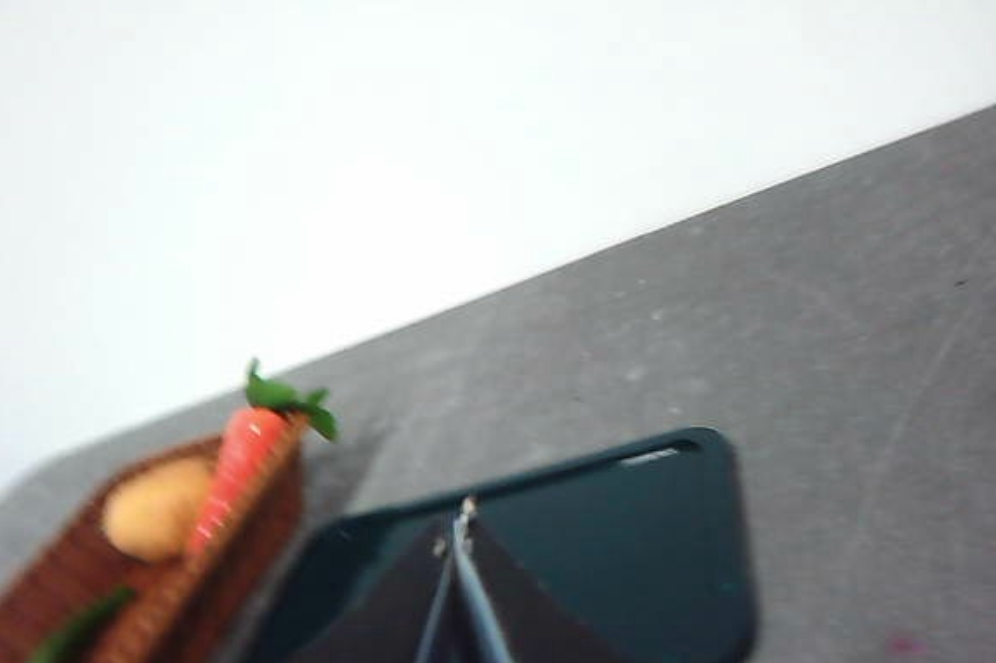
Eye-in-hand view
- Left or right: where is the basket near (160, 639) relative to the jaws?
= left
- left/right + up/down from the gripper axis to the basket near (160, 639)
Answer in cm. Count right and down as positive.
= (-14.3, 18.0)
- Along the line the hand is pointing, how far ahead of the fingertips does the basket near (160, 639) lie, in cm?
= 20.7
